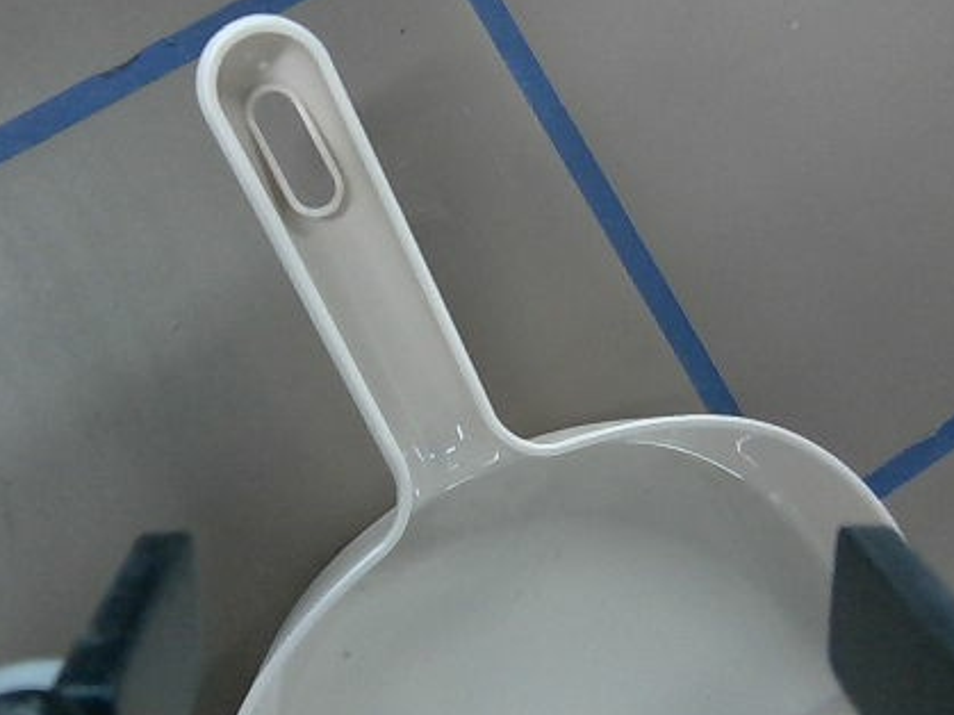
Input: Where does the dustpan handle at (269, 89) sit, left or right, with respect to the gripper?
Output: left
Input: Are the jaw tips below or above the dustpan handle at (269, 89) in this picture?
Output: below
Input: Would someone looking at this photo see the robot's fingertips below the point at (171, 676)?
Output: no
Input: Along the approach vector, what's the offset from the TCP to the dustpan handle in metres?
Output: 0.171
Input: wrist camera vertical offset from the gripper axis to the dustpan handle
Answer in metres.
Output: up by 0.062
